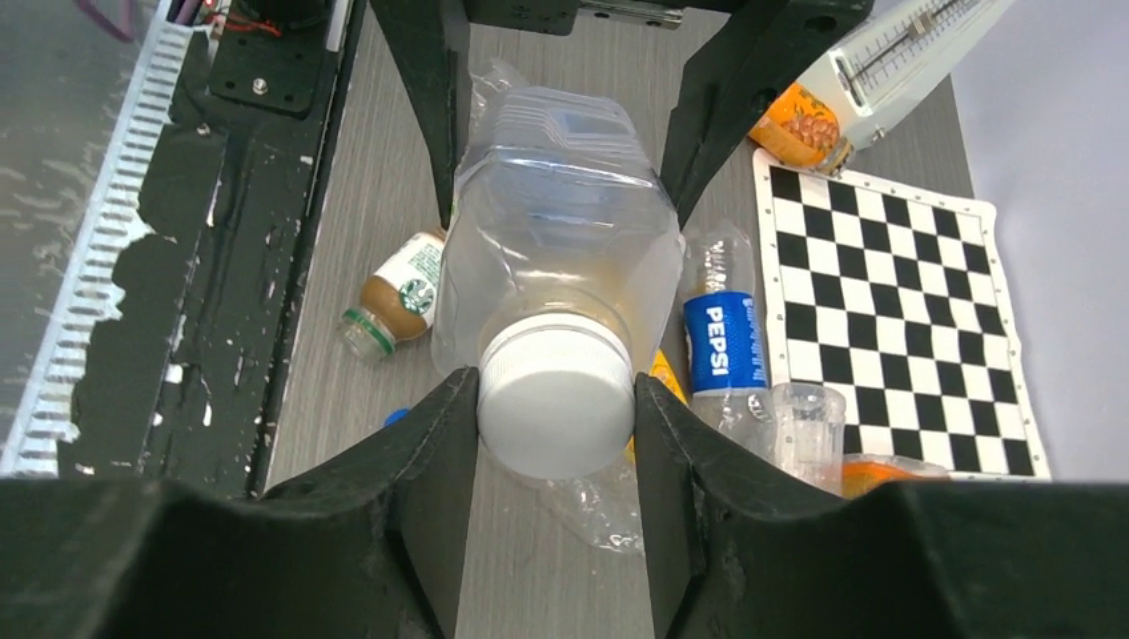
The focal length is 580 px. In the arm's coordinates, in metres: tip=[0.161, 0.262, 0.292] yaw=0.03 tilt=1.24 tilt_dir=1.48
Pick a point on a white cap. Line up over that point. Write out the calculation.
White cap: pixel (554, 386)
Going straight down, the gripper lands at: (555, 386)
Gap right in the picture ≈ -0.005 m
Gap up in the picture ≈ -0.004 m
Picture right, in the arm's axes = (cos(yaw), sin(yaw)) = (cos(0.03), sin(0.03)) = (1.000, 0.030)
Picture up, in the arm's axes = (-sin(yaw), cos(yaw)) = (-0.030, 1.000)
Move = gap right · picture right + gap up · picture up = -0.005 · (1.000, 0.030) + (-0.004) · (-0.030, 1.000) = (-0.005, -0.004) m
New position = tip + move = (0.161, 0.262) + (-0.005, -0.004) = (0.156, 0.258) m
Length of the move = √((-0.005)² + (-0.004)²) = 0.006 m
Lined up already (within 0.02 m)? 0.006 < 0.02, so yes
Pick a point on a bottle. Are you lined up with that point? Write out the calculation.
Bottle: pixel (562, 256)
Going straight down, the gripper lands at: (555, 386)
Gap right in the picture ≈ 0.002 m
Gap up in the picture ≈ 0.038 m
Picture right, in the arm's axes = (cos(yaw), sin(yaw)) = (cos(0.03), sin(0.03)) = (1.000, 0.030)
Picture up, in the arm's axes = (-sin(yaw), cos(yaw)) = (-0.030, 1.000)
Move = gap right · picture right + gap up · picture up = 0.002 · (1.000, 0.030) + 0.038 · (-0.030, 1.000) = (0.001, 0.038) m
New position = tip + move = (0.161, 0.262) + (0.001, 0.038) = (0.162, 0.300) m
Length of the move = √(0.001² + 0.038²) = 0.038 m
Lined up (within 0.02 m)? 0.038 ≥ 0.02, so no
